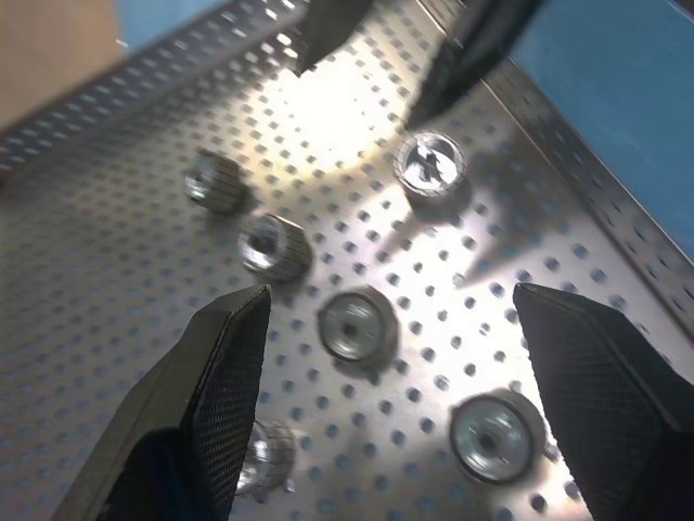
The spot at pixel (294, 354) and the spot at pixel (360, 103) differ in depth, and the closer of them is the spot at pixel (294, 354).
By my estimate, the spot at pixel (301, 217) is 0.269 metres from the camera.
The range from the camera to the spot at pixel (401, 344) is 0.221 metres.
The estimated depth of the spot at pixel (504, 289) from the camera is 0.215 metres.
In this image, the depth of the spot at pixel (392, 494) is roughly 0.196 metres.
Looking through the camera, the spot at pixel (452, 337) is about 0.214 metres away.
